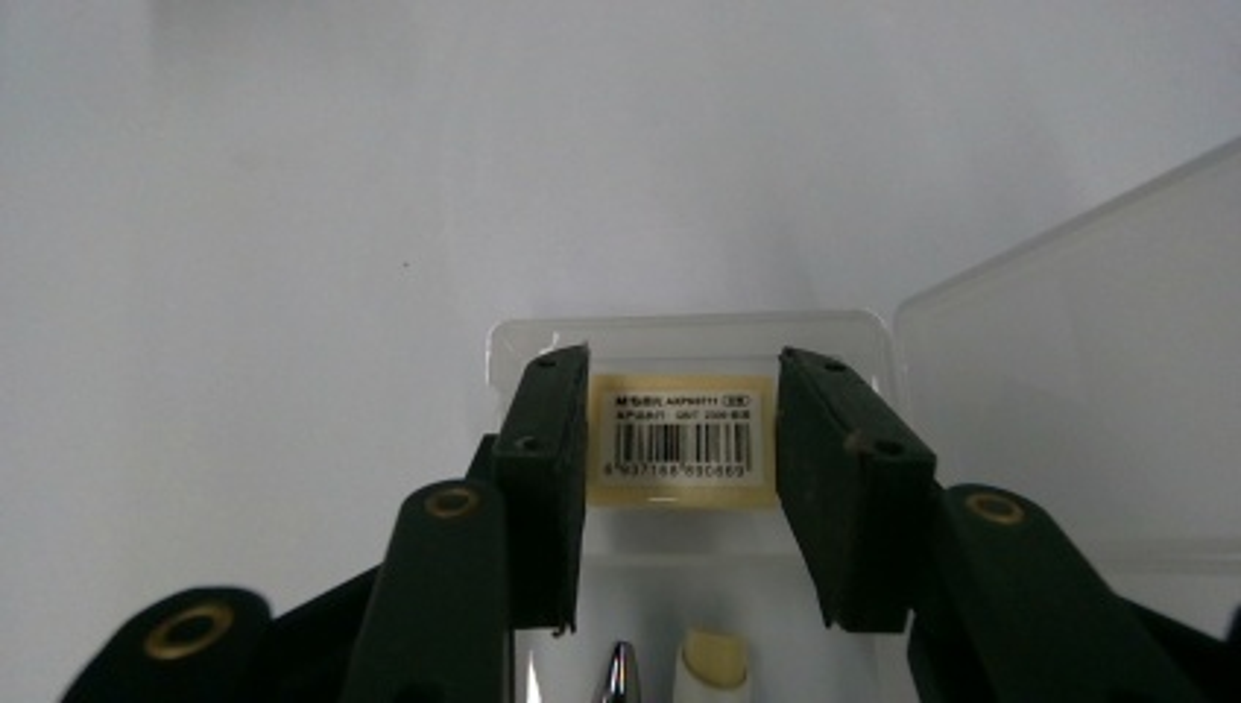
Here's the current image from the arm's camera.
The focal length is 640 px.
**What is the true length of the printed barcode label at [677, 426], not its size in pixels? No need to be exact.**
Roughly 25 mm

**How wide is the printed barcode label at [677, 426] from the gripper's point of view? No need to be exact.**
Roughly 17 mm

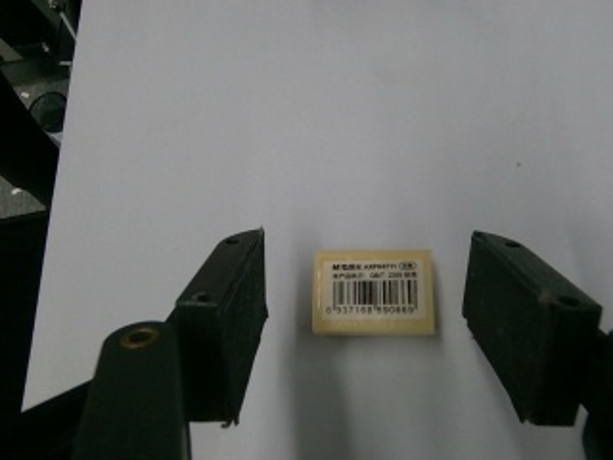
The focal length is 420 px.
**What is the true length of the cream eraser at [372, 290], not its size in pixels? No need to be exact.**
Roughly 31 mm

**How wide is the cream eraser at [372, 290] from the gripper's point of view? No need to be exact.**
Roughly 22 mm

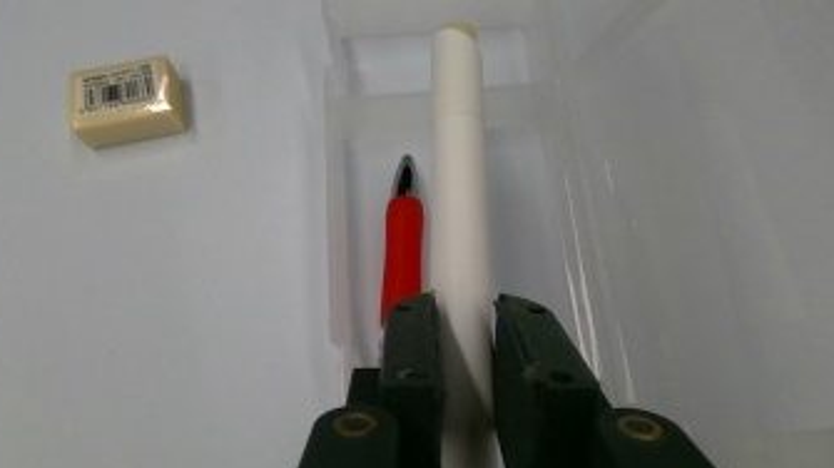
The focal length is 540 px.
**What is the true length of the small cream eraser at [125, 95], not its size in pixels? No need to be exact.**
Roughly 34 mm

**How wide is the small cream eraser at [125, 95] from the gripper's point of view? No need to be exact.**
Roughly 24 mm

